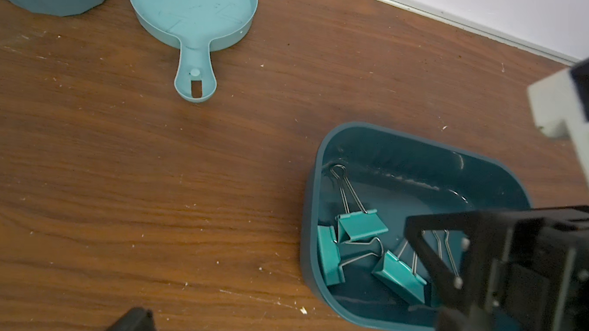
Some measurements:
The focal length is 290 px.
| the teal binder clip at <401, 279> lateral offset from jaws | Right: 11.2 centimeters |
| side shift to align with the light-teal dustpan at <195, 8> | Left: 11.2 centimeters |
| Cam view up-or-down from the gripper axis for the light-teal dustpan at <195, 8> | Up |
